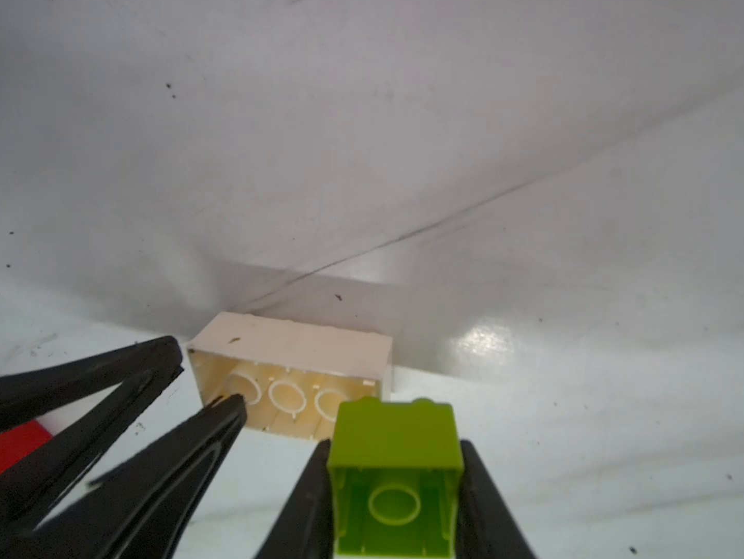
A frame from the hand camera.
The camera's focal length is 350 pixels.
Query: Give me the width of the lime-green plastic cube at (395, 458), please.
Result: Roughly 1.2 inches
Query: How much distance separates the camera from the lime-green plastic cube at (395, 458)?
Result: Roughly 3.2 inches
